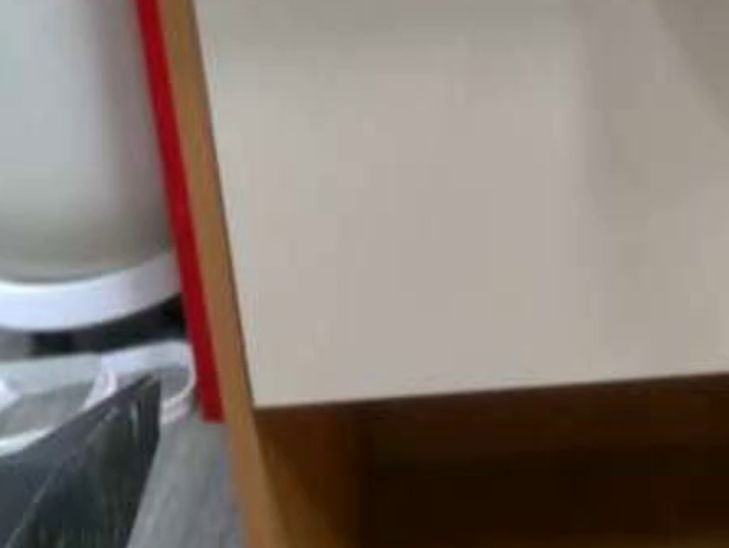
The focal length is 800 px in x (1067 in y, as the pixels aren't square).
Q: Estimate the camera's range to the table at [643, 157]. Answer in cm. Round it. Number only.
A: 29
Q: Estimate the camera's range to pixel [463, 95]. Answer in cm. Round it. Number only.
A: 29
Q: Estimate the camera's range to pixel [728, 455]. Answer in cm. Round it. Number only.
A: 63
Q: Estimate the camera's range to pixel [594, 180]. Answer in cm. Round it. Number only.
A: 29
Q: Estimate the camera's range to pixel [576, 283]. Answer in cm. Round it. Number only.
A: 30
